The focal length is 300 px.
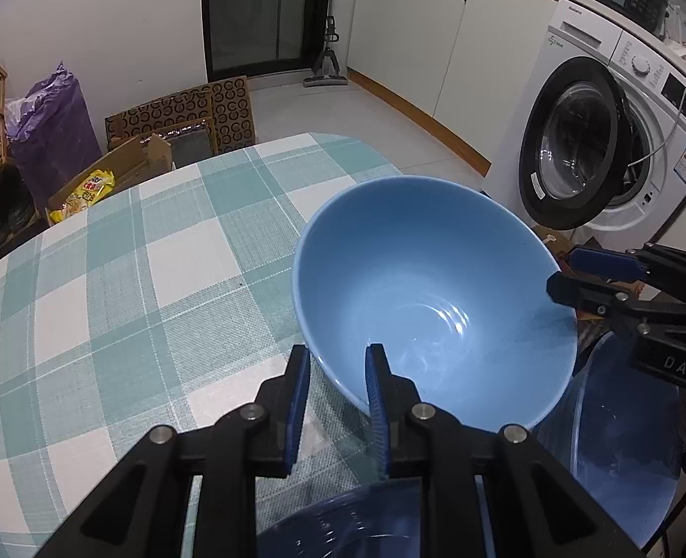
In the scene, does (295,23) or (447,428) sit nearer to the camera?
(447,428)

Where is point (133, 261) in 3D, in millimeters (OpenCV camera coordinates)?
(-193, -15, 232)

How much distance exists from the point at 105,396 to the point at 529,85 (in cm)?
115.6

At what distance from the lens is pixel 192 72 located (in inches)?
28.06

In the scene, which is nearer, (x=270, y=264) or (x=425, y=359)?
(x=425, y=359)

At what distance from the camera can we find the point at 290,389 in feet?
0.300

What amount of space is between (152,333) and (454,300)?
0.778 feet

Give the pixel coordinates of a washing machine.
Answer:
(603, 154)

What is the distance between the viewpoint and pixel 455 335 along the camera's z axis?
0.217 meters

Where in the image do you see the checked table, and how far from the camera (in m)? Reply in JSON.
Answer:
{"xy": [133, 292], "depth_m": 0.216}

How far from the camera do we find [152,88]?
0.671 m

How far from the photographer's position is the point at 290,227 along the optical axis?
0.895 feet

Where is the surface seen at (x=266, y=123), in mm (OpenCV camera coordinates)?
(-346, -707, 1221)

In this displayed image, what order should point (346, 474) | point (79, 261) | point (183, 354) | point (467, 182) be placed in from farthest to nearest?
point (467, 182) > point (79, 261) > point (183, 354) > point (346, 474)

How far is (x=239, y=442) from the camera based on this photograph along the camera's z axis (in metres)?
0.064

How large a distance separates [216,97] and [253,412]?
3.346 feet

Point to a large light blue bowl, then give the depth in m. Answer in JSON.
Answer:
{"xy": [435, 302], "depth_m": 0.228}

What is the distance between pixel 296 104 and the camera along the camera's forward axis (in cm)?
136.5

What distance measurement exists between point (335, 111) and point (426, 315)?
4.662ft

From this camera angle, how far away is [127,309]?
0.206 m
